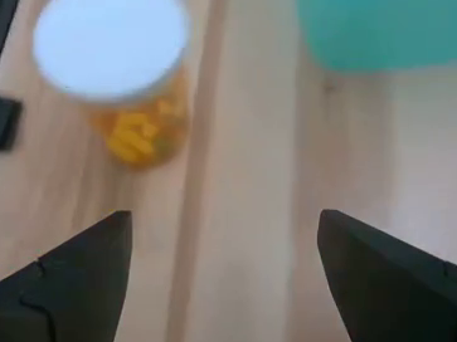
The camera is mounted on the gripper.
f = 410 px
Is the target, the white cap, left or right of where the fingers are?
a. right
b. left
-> b
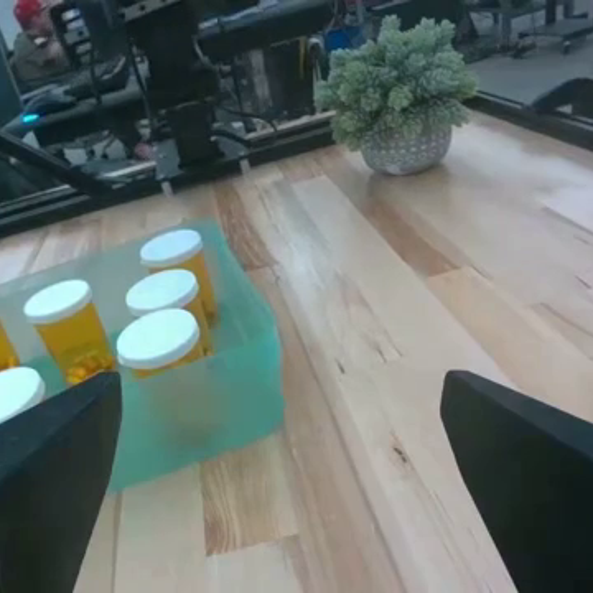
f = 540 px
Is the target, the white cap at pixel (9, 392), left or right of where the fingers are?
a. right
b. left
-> b
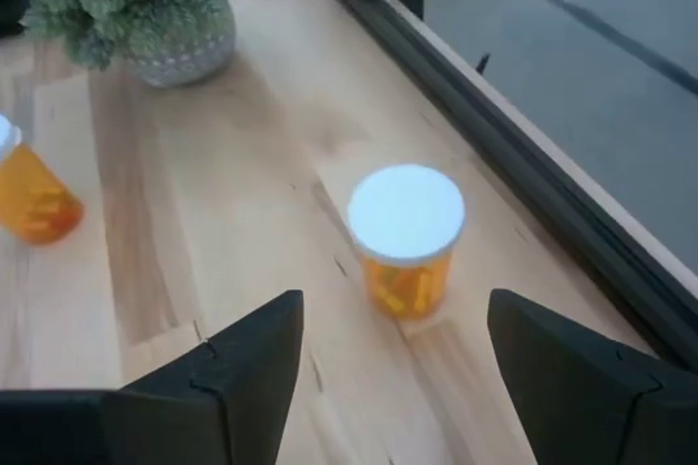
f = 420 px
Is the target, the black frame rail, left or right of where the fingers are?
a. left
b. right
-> b
